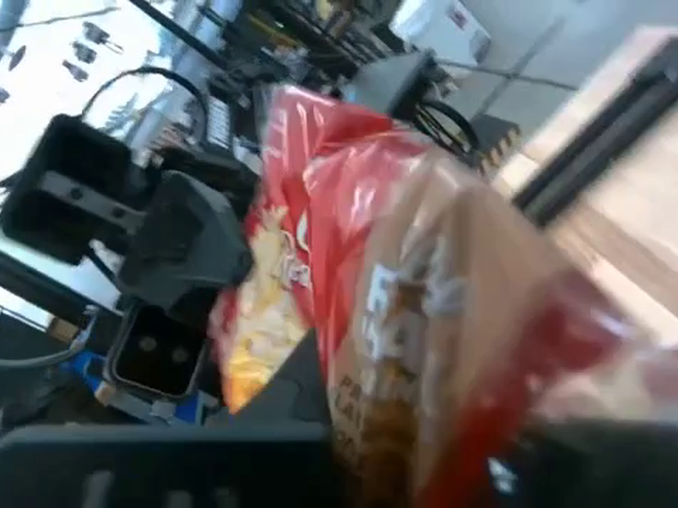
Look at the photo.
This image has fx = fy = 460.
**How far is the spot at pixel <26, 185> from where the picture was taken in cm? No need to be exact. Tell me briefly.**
Approximately 20 cm.

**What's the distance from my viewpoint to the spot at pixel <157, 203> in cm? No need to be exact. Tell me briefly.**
23 cm, roughly.

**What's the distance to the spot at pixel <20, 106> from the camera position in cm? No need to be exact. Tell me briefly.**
That's 329 cm.

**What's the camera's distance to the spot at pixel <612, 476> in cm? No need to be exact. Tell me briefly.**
The spot at pixel <612, 476> sits about 4 cm away.

